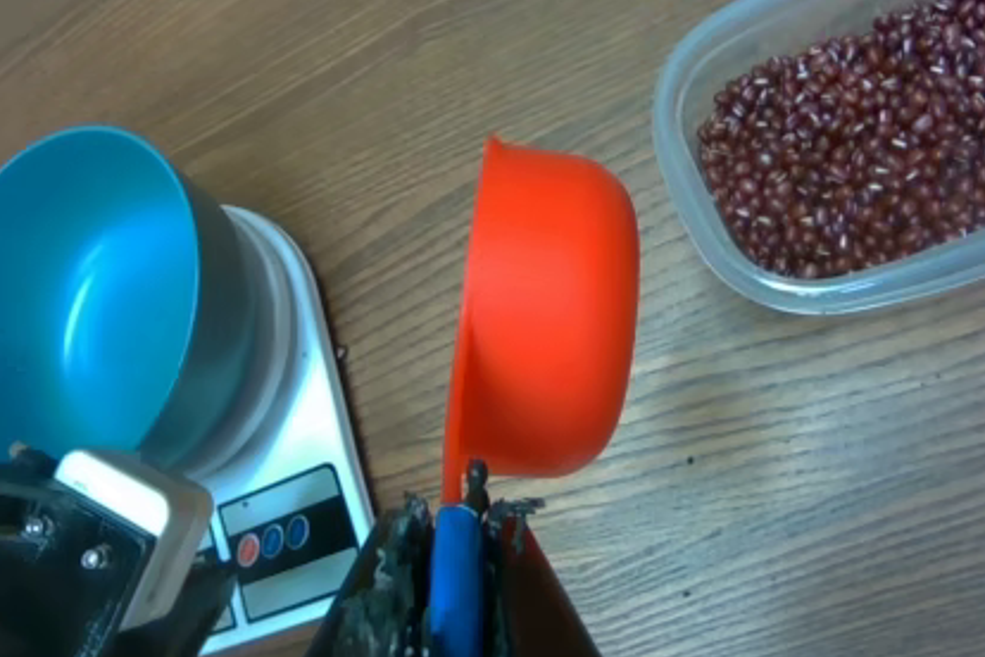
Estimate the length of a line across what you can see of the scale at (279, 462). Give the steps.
Real span ≈ 20.3 cm
Edge pixels: (254, 212), (292, 627)
Apparent span = √((292 - 254)² + (627 - 212)²) = 417 px
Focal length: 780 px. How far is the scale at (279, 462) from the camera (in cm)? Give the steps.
Distance = focal length × real span / apparent span = 780 × 20.3 / 417 = 38.0 cm
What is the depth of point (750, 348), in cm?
31.7
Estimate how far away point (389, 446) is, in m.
0.369
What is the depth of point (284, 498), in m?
0.359
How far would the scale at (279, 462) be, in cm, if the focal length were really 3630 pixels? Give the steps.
Distance = focal length × real span / apparent span = 3630 × 20.3 / 417 = 176.7 cm
